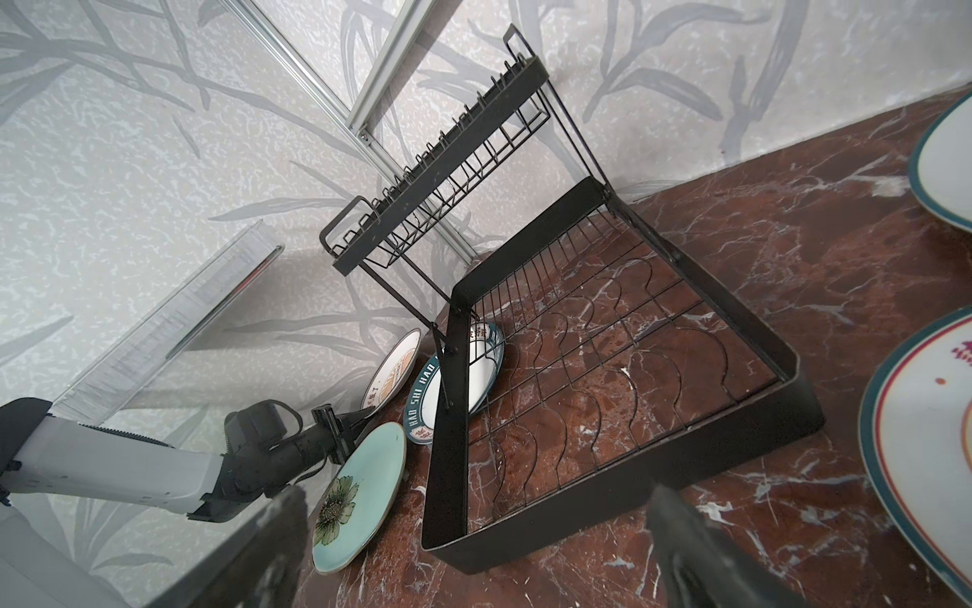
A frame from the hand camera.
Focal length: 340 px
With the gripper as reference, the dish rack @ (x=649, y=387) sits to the right.
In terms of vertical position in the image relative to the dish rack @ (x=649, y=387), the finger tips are further down.
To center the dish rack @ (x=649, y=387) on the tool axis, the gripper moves 156 mm to the right and 112 mm down.
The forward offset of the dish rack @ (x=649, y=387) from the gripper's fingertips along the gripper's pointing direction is 185 mm.
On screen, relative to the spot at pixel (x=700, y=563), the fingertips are higher.
